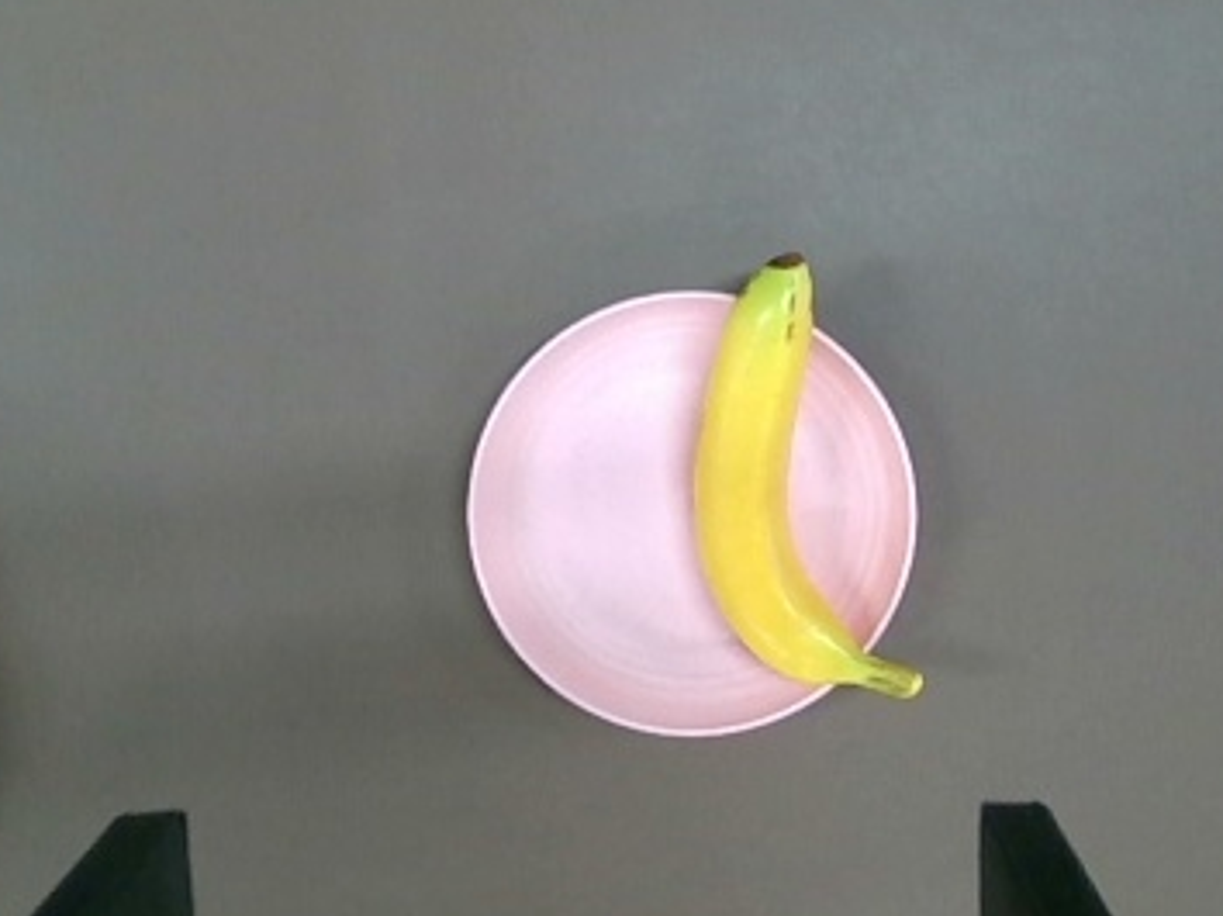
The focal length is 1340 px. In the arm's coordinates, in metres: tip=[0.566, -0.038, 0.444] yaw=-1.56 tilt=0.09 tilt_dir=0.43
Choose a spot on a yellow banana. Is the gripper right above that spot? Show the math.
Yellow banana: pixel (758, 496)
Where the gripper would land: (678, 441)
Error right in the picture: about 0.035 m
Error up in the picture: about -0.022 m
Picture right, in the arm's axes = (cos(yaw), sin(yaw)) = (cos(-1.56), sin(-1.56)) = (0.011, -1.000)
Picture up, in the arm's axes = (-sin(yaw), cos(yaw)) = (1.000, 0.011)
Move = error right * picture right + error up * picture up = 0.035 * (0.011, -1.000) + (-0.022) * (1.000, 0.011) = (-0.022, -0.035) m
Target = tip + move = (0.566, -0.038) + (-0.022, -0.035) = (0.544, -0.073) m
Distance to move = sqrt((-0.022)^2 + (-0.035)^2) = 0.041 m
Lined up (within 0.02 m)? 0.041 >= 0.02, so no
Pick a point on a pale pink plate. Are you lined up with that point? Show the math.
Pale pink plate: pixel (582, 530)
Where the gripper would land: (678, 441)
Error right in the picture: about -0.044 m
Error up in the picture: about -0.041 m
Picture right, in the arm's axes = (cos(yaw), sin(yaw)) = (cos(-1.56), sin(-1.56)) = (0.011, -1.000)
Picture up, in the arm's axes = (-sin(yaw), cos(yaw)) = (1.000, 0.011)
Move = error right * picture right + error up * picture up = -0.044 * (0.011, -1.000) + (-0.041) * (1.000, 0.011) = (-0.041, 0.044) m
Target = tip + move = (0.566, -0.038) + (-0.041, 0.044) = (0.525, 0.006) m
Distance to move = sqrt((-0.041)^2 + 0.044^2) = 0.060 m
Lined up (within 0.02 m)? 0.060 >= 0.02, so no
